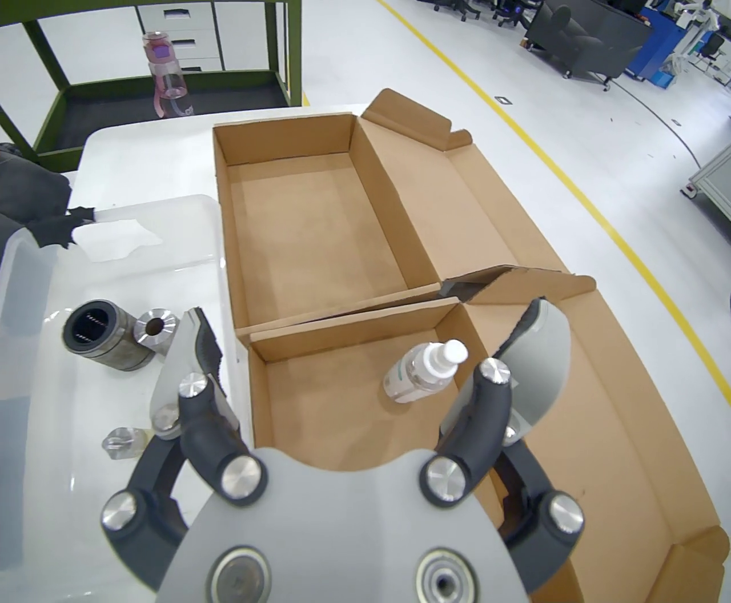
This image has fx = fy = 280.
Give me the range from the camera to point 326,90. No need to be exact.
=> ~170 cm
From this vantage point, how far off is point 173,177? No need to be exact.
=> ~42 cm
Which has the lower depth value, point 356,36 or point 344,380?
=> Point 344,380
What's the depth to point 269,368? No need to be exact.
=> ~30 cm
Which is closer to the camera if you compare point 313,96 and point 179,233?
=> Point 179,233
